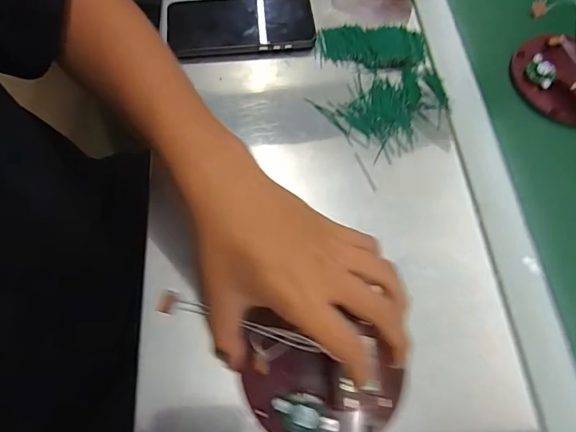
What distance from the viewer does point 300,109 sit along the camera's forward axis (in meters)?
0.45

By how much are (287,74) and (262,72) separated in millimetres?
27

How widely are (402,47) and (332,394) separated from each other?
361 millimetres

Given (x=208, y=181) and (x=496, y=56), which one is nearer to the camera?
(x=208, y=181)

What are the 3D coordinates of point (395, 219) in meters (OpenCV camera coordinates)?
(0.096, 0.002, 0.407)

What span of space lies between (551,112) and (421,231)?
20.4 cm

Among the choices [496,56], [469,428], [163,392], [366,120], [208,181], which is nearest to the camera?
[208,181]

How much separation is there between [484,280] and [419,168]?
118mm

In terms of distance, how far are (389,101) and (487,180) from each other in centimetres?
12.3

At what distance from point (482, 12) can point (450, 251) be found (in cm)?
84.9

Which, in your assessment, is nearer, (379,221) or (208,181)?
(208,181)

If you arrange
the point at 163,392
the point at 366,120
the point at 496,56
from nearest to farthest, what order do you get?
the point at 366,120
the point at 163,392
the point at 496,56

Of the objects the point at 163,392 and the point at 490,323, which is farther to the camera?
the point at 163,392

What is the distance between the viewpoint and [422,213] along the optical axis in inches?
16.10

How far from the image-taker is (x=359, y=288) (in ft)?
0.96

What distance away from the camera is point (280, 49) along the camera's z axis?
0.48 m

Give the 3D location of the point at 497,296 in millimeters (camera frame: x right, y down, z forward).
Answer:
(167, 64, 370)

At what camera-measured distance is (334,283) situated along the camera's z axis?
287mm

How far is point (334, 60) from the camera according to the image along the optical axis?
480mm

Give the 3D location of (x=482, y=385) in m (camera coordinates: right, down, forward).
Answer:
(0.141, 0.122, 0.340)

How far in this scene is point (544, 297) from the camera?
38.8 cm

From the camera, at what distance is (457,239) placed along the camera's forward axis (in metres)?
0.40

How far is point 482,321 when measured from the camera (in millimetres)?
361
